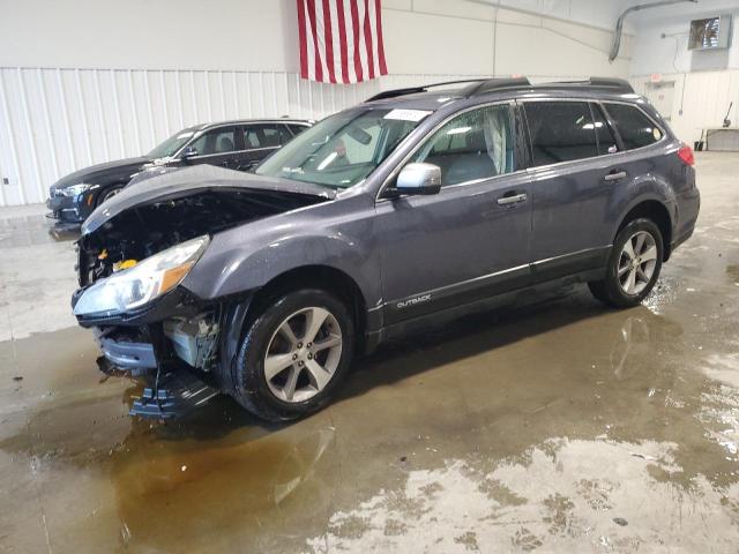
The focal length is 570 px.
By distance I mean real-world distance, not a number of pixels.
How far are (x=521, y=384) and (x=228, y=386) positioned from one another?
1.69 metres

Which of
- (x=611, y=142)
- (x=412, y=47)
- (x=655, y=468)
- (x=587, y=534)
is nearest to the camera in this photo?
(x=587, y=534)

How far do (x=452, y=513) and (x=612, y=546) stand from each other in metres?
0.60

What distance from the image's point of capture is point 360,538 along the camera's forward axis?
219 centimetres

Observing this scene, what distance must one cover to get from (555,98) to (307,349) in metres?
2.45

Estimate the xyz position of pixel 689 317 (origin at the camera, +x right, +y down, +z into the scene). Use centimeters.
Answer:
(245, 31, 438)

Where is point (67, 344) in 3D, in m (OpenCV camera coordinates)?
(-2.23, 0.50, 4.23)

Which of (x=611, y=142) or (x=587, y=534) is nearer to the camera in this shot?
(x=587, y=534)

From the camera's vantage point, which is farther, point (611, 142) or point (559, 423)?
point (611, 142)

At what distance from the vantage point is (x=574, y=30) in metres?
20.3

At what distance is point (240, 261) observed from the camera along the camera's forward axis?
2.68 meters

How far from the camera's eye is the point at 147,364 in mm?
2725

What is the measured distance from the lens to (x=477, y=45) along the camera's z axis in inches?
671

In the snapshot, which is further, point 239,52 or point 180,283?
point 239,52

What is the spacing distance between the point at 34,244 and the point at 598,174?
7.02 metres

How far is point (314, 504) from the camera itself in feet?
7.84

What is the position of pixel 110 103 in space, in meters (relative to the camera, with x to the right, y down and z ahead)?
(-5.10, -3.42, 11.24)

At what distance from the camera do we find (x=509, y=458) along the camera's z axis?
8.73ft

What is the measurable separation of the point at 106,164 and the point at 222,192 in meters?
6.66

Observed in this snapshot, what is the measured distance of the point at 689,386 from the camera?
3.32 m

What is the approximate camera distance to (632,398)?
10.4 ft

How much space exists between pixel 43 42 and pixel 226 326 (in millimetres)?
10351

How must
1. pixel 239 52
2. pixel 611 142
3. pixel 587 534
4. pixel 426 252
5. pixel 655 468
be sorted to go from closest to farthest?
pixel 587 534
pixel 655 468
pixel 426 252
pixel 611 142
pixel 239 52
